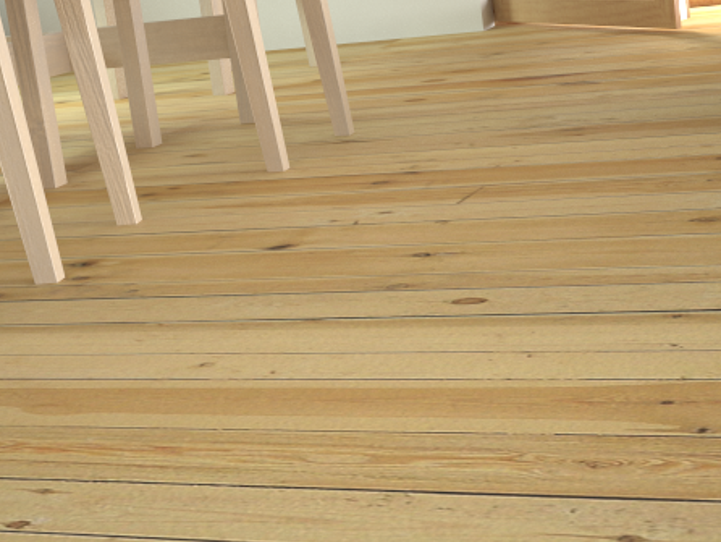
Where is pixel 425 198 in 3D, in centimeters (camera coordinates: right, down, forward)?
(10, -11, 208)

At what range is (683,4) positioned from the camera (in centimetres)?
363

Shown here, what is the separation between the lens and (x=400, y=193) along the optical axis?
2.13 metres

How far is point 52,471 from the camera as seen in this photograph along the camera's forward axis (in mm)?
1212

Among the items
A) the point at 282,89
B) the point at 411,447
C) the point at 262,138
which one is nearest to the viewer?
the point at 411,447

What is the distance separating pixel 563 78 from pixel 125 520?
219cm

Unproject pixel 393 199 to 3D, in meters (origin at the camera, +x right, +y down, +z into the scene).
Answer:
(0.05, -0.10, 2.09)

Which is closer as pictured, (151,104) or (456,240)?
(456,240)

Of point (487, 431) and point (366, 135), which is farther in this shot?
point (366, 135)

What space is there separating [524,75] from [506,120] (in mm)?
615

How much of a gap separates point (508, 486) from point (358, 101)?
2184mm

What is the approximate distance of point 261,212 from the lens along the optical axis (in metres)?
2.13

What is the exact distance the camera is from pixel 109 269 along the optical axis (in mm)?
1900

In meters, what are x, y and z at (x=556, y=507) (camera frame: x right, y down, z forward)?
(0.14, 0.16, 1.01)

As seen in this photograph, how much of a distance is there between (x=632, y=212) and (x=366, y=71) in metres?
1.95

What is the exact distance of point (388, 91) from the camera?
327 centimetres

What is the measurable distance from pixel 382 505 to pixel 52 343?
2.11 ft

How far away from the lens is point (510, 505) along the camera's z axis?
3.37ft

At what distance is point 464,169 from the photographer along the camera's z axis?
225cm

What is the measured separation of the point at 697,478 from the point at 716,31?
2737 millimetres

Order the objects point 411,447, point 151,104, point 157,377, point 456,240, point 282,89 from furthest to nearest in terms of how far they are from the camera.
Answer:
point 282,89 > point 151,104 > point 456,240 > point 157,377 > point 411,447

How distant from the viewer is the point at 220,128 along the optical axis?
9.95ft

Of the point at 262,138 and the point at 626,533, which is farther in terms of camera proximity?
the point at 262,138
